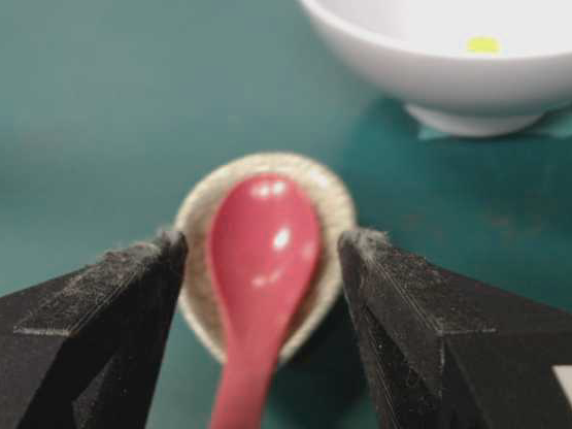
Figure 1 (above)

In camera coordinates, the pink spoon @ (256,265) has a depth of 23 cm.
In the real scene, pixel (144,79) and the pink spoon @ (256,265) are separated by 16 cm, point to point.
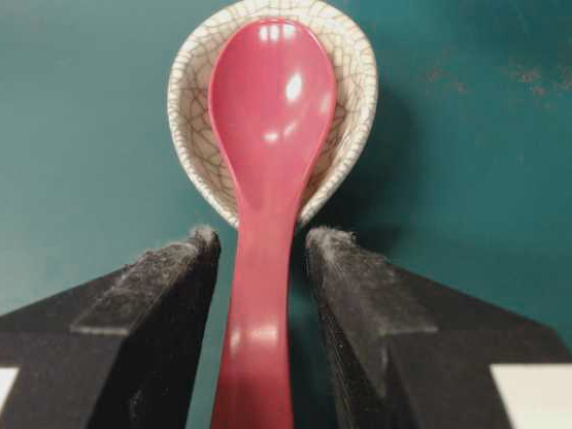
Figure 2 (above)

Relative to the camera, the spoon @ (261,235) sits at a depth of 17 cm.
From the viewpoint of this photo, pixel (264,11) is 22 cm away.
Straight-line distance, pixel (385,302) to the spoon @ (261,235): 7 cm.
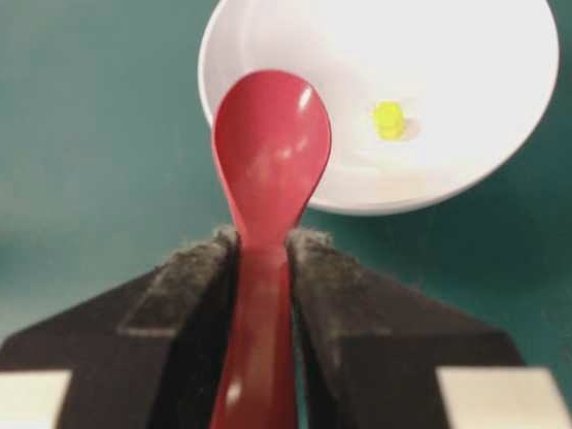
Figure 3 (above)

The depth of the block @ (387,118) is 32 cm.
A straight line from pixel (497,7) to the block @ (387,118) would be 7 cm long.
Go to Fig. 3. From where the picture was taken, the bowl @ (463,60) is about 33 cm away.
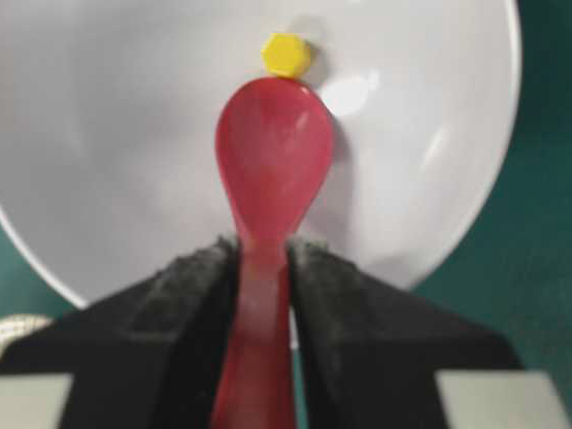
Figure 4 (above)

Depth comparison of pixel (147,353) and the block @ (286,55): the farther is the block @ (286,55).
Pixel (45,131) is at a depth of 21 cm.
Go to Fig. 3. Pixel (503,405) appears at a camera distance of 8 cm.
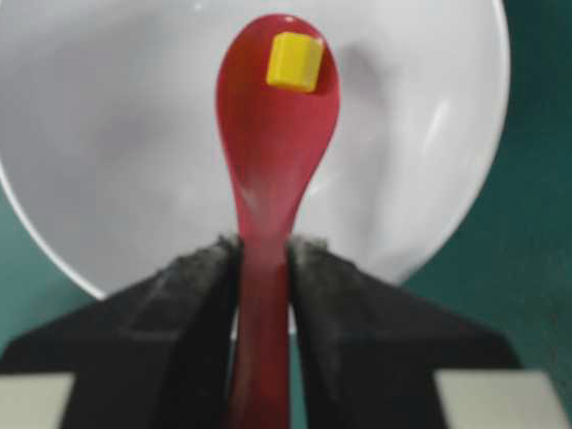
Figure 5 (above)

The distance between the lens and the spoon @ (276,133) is 17 cm.
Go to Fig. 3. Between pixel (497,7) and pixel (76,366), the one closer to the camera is pixel (76,366).
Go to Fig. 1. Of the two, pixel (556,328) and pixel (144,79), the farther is pixel (144,79).
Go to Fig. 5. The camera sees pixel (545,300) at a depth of 25 cm.
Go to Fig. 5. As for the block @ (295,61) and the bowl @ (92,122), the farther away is the bowl.
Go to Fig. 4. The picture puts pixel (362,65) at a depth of 23 cm.
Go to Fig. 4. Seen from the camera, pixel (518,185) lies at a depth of 24 cm.
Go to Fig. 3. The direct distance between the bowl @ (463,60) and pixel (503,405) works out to 28 cm.
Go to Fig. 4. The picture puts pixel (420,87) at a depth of 22 cm.
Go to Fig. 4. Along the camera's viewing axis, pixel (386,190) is 21 cm out.
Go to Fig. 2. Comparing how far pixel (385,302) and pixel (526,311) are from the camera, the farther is pixel (526,311).
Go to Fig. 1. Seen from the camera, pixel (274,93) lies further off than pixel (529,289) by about 9 cm.
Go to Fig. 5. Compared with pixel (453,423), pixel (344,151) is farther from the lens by 17 cm.
